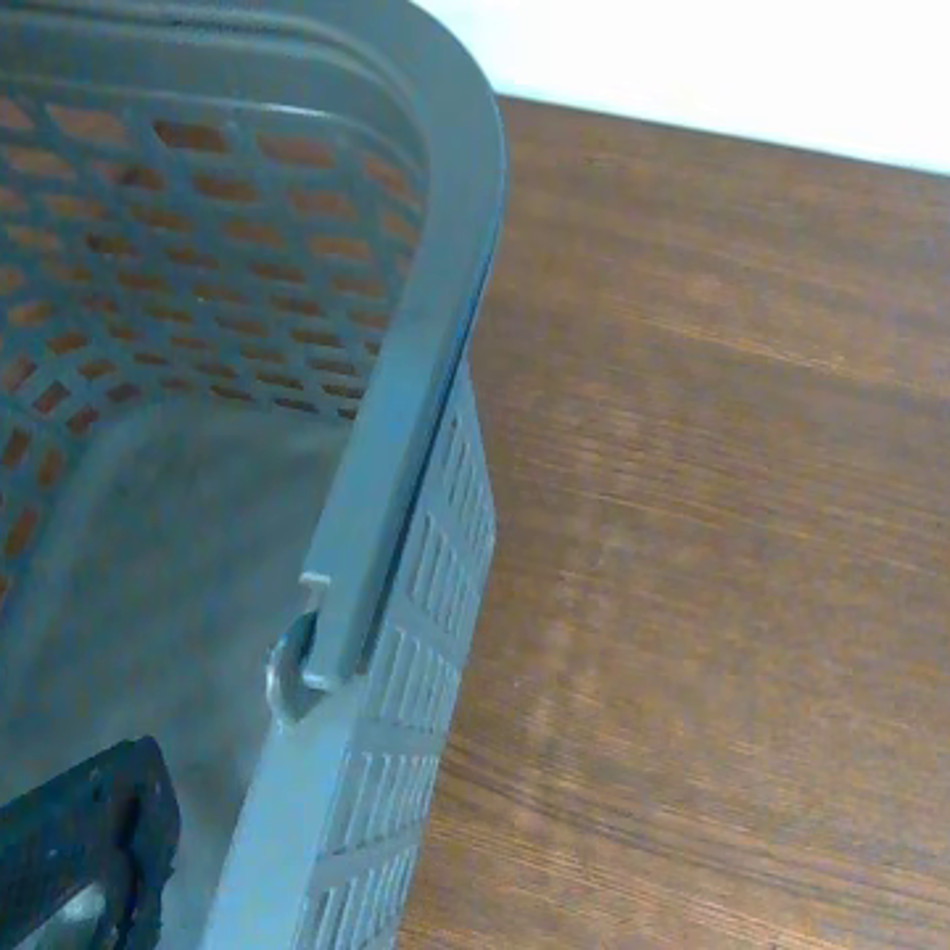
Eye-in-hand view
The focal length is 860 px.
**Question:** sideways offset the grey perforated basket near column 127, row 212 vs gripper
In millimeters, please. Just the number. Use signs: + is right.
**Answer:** -177

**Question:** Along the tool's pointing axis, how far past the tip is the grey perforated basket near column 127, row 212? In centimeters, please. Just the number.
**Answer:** 25.7

